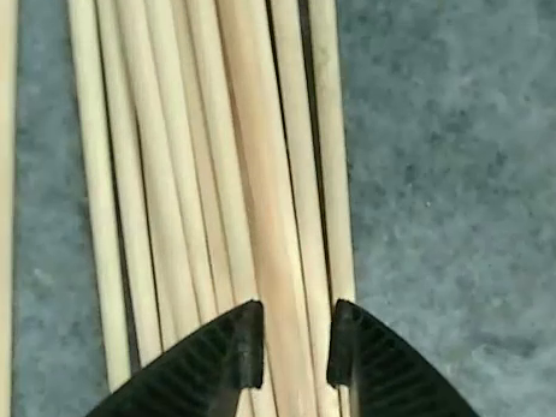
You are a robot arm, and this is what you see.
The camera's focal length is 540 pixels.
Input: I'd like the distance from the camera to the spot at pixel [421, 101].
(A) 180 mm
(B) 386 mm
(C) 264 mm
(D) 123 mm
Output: (D)
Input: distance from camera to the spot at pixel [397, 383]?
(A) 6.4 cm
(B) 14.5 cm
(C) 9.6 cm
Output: (C)
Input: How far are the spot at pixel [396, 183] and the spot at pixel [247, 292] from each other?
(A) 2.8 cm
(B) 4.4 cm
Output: (B)
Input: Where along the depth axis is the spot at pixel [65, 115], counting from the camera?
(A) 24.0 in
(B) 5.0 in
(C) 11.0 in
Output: (B)
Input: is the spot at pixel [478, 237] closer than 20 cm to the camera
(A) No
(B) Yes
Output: (B)
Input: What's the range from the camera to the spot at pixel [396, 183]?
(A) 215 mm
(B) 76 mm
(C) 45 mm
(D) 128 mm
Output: (D)
